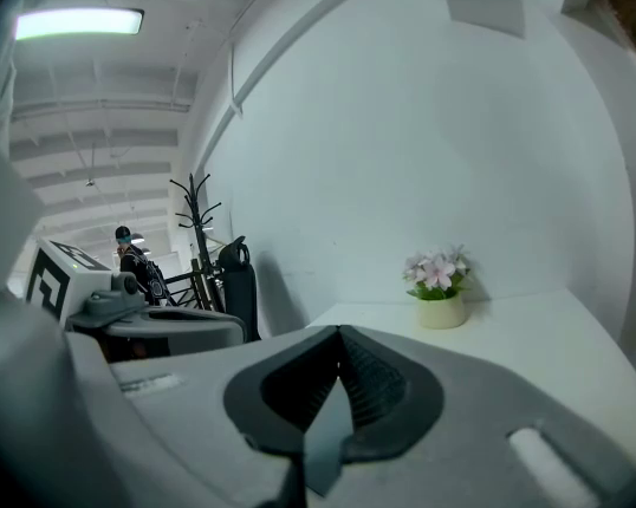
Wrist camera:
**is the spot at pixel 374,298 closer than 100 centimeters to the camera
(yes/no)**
Yes.

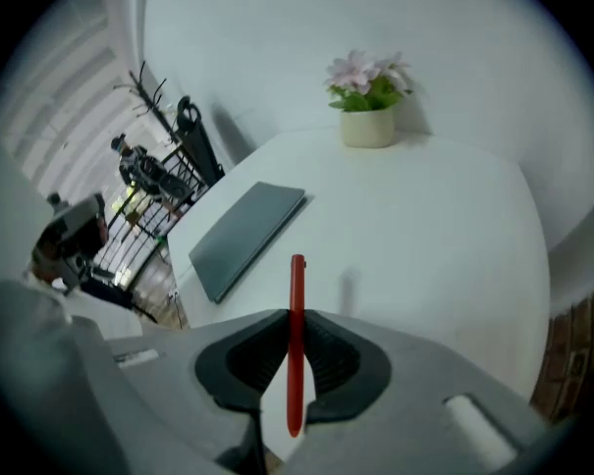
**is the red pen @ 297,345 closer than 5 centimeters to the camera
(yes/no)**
No.

